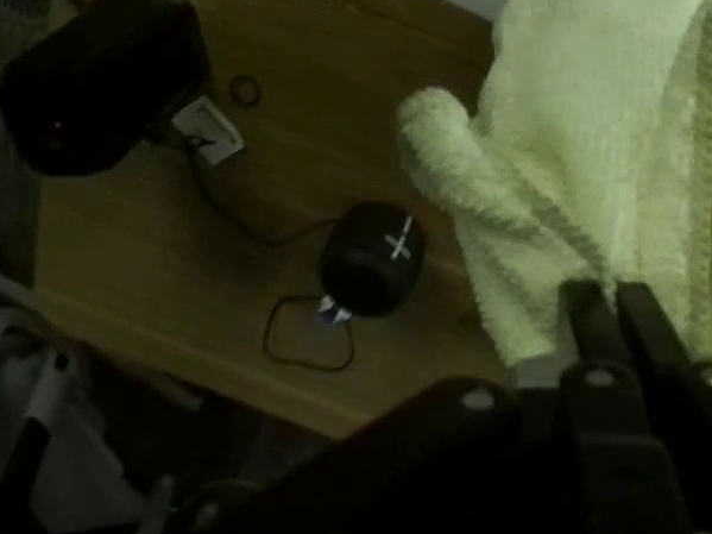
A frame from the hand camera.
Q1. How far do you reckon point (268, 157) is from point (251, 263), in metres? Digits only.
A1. 0.140

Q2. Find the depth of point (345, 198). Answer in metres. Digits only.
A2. 0.870

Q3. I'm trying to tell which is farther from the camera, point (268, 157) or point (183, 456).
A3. point (183, 456)

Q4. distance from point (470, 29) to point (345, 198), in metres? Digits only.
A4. 0.224

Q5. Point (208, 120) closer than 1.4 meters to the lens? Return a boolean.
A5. true

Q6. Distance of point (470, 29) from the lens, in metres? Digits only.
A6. 0.723

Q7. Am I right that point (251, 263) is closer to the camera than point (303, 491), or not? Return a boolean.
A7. false

